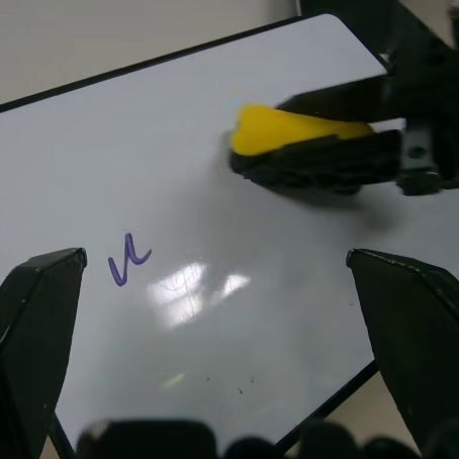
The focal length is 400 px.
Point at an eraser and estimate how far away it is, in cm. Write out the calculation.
Position in the image: (292, 130)
Edge pixels: (234, 130), (372, 130)
Apparent size = 372 - 234 = 138 px
Physical size ~ 6.4 cm
Distance from the camera = focal length * physical size / apparent size = 400 * 6.4 / 138 = 18.6 cm
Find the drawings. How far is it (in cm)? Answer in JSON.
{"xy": [129, 256], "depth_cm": 16.5}
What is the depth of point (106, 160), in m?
0.181
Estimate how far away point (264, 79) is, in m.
0.224
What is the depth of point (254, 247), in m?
0.179
